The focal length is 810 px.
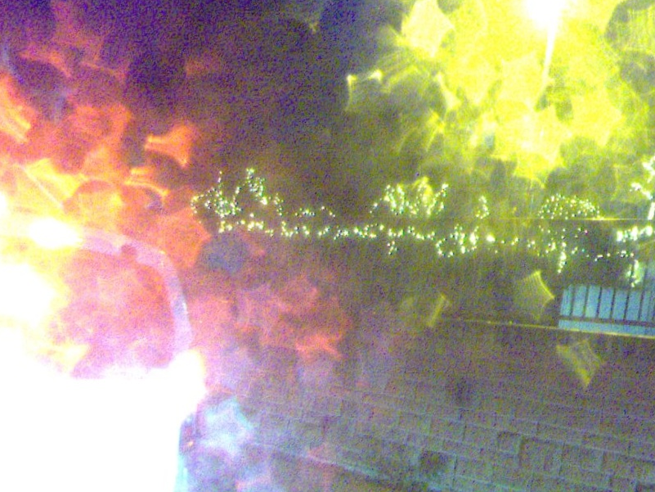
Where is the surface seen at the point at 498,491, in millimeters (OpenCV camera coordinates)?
(1558, 2164, 7097)

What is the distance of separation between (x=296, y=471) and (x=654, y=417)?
393 centimetres

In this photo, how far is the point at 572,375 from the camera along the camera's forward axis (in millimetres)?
6880

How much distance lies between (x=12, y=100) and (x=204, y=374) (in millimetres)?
1472

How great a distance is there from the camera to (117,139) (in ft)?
142

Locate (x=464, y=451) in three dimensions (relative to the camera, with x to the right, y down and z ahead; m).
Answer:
(1.30, 1.88, 7.47)

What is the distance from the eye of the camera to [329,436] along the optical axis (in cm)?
856

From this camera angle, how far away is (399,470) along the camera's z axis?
7864 millimetres

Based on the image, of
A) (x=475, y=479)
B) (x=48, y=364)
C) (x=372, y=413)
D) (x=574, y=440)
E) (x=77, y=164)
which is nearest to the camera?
(x=48, y=364)

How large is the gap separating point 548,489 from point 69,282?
4648 millimetres

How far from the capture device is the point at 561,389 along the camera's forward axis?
6.93m

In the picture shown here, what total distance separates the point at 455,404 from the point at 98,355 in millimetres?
4540

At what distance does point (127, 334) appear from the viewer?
156 inches

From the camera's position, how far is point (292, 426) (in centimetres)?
897

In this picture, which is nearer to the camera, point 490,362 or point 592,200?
point 490,362

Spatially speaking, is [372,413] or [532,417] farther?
[372,413]

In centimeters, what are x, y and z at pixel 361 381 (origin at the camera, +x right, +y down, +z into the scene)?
(36, 136, 842)

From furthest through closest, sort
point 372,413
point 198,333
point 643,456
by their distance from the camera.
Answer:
point 372,413 > point 643,456 > point 198,333

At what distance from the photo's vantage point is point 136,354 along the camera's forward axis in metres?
3.96

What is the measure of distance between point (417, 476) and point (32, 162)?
5.13 meters

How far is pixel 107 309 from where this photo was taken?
394 cm

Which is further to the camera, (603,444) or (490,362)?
(490,362)

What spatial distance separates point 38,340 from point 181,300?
0.88 meters
